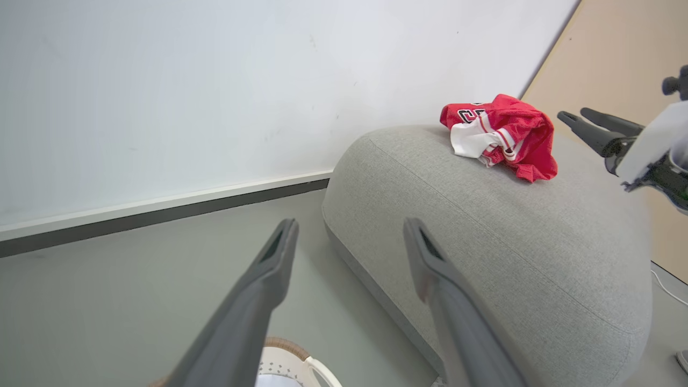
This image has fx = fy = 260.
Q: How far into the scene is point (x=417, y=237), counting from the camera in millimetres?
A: 94 millimetres
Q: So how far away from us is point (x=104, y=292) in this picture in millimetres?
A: 456 millimetres
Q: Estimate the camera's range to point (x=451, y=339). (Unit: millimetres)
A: 65 millimetres
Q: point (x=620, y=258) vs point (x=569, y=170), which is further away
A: Point (x=569, y=170)
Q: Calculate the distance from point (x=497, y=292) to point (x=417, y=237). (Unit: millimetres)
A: 328 millimetres
